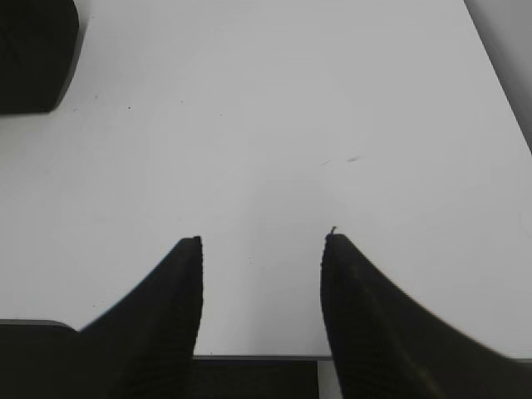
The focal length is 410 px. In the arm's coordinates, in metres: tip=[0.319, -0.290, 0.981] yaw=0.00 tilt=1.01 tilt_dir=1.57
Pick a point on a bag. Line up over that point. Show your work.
Bag: pixel (34, 50)
Where the gripper would land: (261, 374)
Offset right in the image: about -0.213 m
Offset up in the image: about 0.281 m
Image right, in the arm's axes = (cos(yaw), sin(yaw)) = (cos(0.00), sin(0.00)) = (1.000, 0.000)
Image up, in the arm's axes = (-sin(yaw), cos(yaw)) = (0.000, 1.000)
Move = offset right * image right + offset up * image up = -0.213 * (1.000, 0.000) + 0.281 * (0.000, 1.000) = (-0.213, 0.281) m
New position = tip + move = (0.319, -0.290) + (-0.213, 0.281) = (0.106, -0.009) m
Length of the move = sqrt((-0.213)^2 + 0.281^2) = 0.353 m
Lined up already (within 0.02 m)? 0.353 >= 0.02, so no
